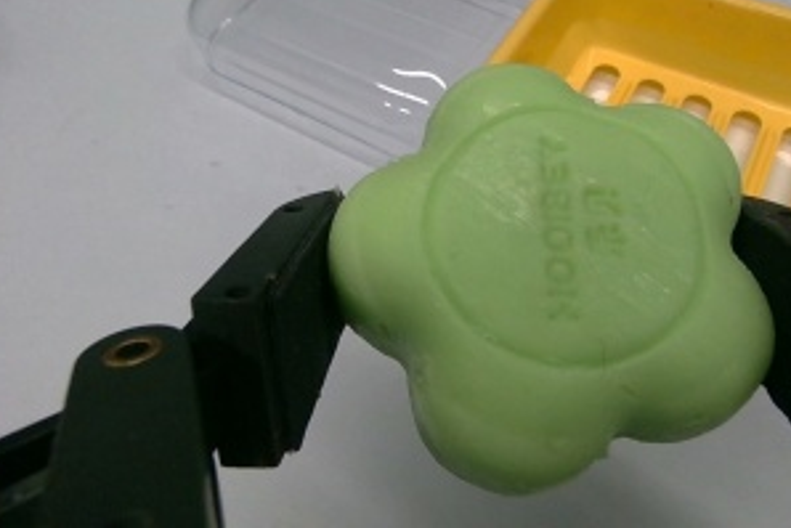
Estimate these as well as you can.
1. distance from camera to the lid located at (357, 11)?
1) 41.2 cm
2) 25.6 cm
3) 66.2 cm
2
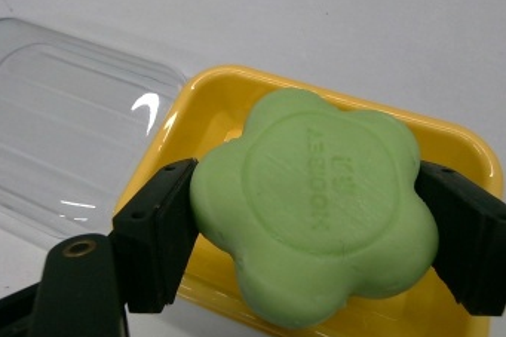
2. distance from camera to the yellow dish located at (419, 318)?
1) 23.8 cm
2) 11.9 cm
2
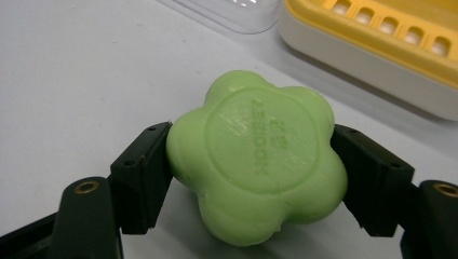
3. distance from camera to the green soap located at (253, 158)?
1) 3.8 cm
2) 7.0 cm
2
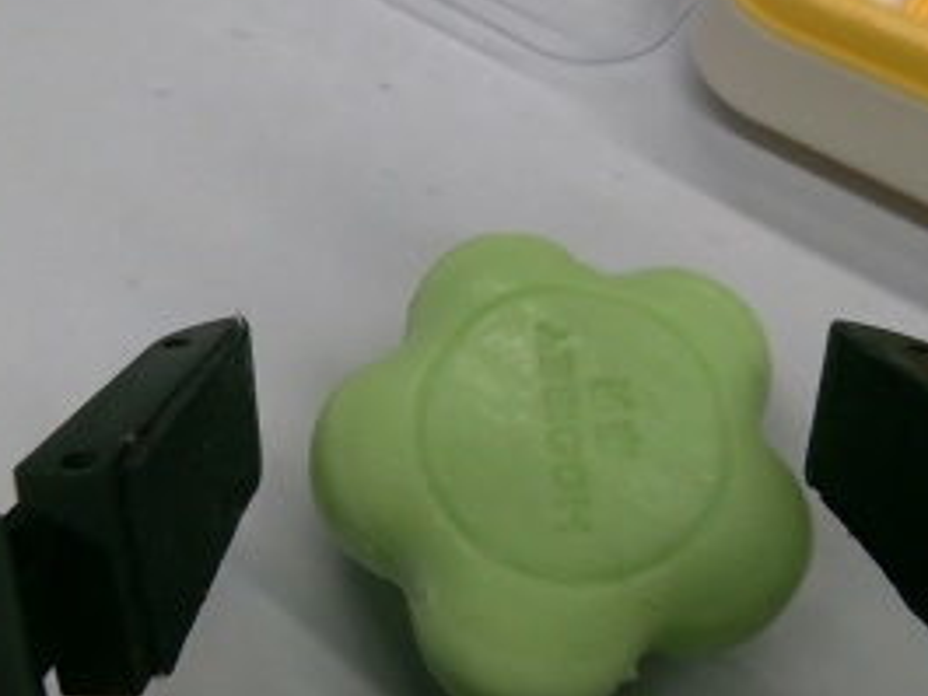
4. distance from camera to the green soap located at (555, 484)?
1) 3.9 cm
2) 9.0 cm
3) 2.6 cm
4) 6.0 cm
2
